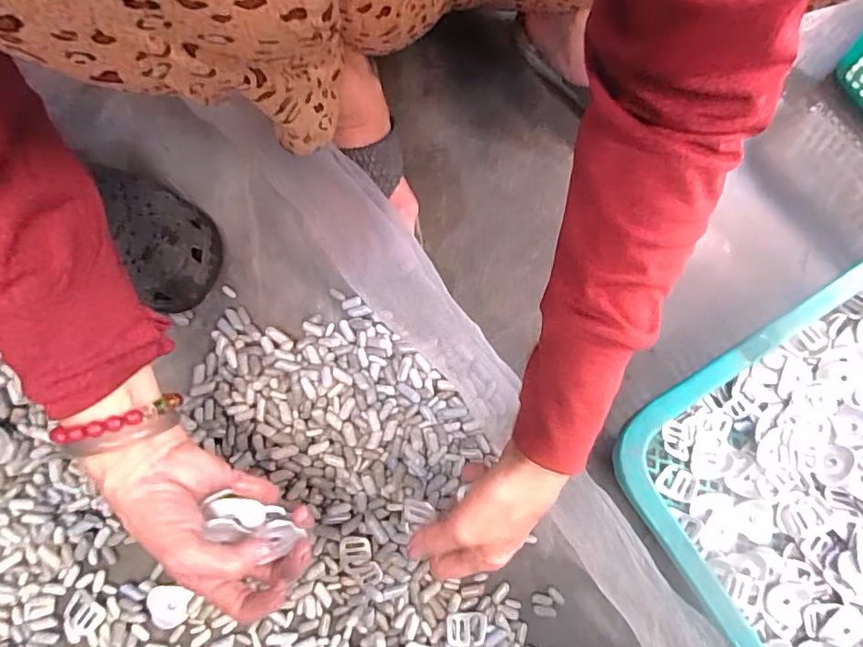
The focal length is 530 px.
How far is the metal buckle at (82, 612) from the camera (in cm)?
42.5
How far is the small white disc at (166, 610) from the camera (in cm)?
42.6
